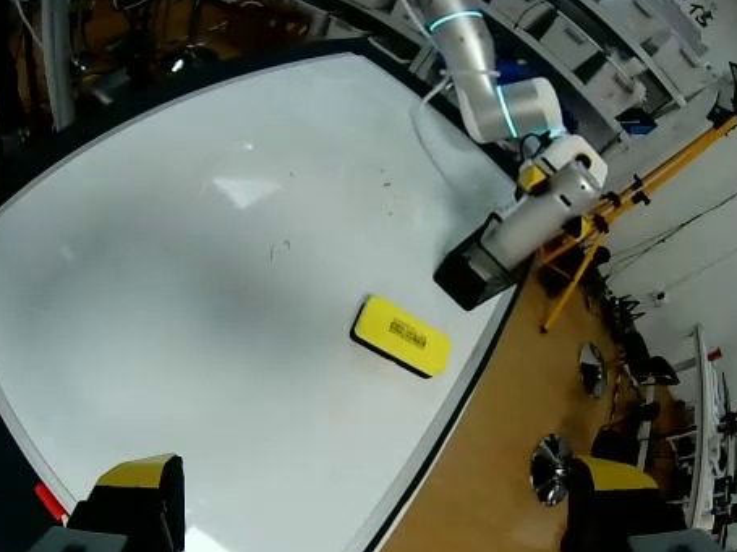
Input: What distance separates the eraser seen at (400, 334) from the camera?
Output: approx. 36.4 centimeters
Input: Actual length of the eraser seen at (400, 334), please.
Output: approx. 11.7 centimeters
